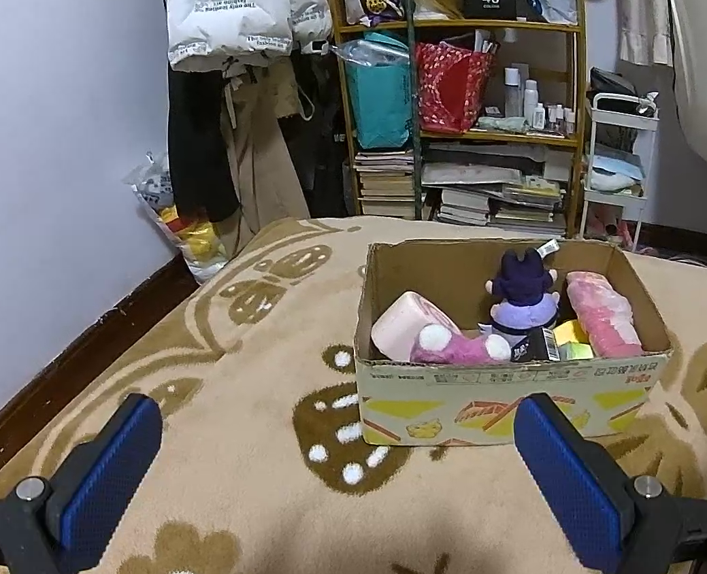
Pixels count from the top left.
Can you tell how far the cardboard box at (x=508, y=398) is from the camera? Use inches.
11.0 inches
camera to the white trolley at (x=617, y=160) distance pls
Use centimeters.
101.6 centimeters
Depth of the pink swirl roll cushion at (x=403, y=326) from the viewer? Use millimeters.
344 millimeters
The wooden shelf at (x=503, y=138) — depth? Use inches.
41.8 inches
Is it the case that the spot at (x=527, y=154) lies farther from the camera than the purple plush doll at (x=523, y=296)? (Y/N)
Y
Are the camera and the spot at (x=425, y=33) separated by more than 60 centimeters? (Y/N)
Y
